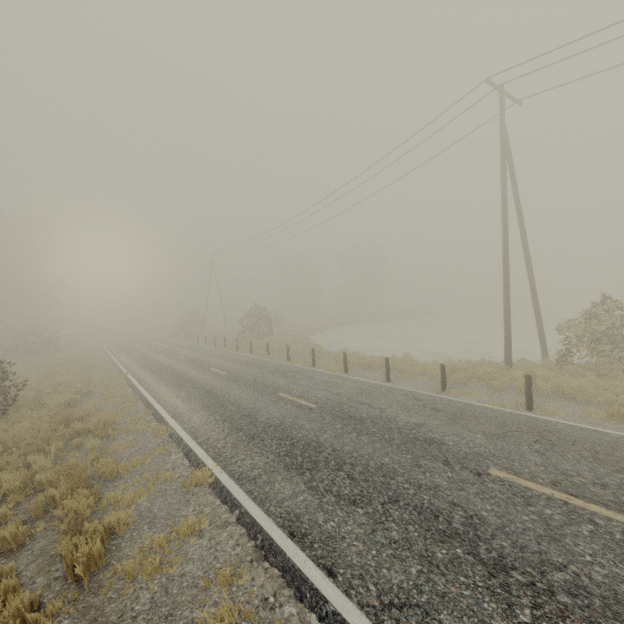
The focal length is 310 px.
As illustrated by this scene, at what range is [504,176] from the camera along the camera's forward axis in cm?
1338

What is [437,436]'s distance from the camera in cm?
720

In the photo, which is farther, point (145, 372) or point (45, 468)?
point (145, 372)

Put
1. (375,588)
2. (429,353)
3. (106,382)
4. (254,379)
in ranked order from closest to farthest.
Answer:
(375,588)
(254,379)
(106,382)
(429,353)

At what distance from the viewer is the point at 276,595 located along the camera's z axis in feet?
12.7

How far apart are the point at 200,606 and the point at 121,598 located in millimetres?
1107

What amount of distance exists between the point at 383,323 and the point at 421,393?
114 ft

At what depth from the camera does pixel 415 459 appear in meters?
6.25

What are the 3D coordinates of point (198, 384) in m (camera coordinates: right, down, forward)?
(-5.10, 3.26, 14.00)

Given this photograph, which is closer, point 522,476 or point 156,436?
point 522,476

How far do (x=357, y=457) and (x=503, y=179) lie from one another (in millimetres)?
13278

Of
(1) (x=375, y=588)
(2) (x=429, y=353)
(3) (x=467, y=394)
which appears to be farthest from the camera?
(2) (x=429, y=353)

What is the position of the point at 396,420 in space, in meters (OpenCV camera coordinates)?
(2.24, 2.88, 8.27)

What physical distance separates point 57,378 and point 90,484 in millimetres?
15420

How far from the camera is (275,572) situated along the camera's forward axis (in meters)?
4.15

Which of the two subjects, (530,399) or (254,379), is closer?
(530,399)

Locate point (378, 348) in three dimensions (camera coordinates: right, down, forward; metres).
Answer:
(5.07, 2.77, 23.67)

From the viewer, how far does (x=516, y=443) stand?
6.64 m

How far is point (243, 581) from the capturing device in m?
4.04

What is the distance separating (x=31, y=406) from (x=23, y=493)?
8099 millimetres

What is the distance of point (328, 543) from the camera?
440 centimetres

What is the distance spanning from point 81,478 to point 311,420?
5287 mm
